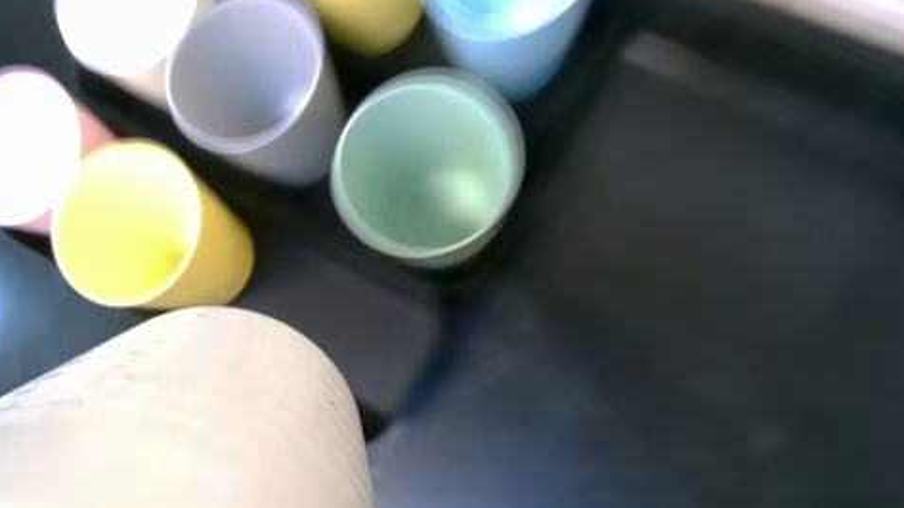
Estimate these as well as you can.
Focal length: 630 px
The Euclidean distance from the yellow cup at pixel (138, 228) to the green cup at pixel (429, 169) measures 147 mm.
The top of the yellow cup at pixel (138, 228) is 85 mm above the table.
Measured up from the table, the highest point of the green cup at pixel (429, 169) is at 91 mm.
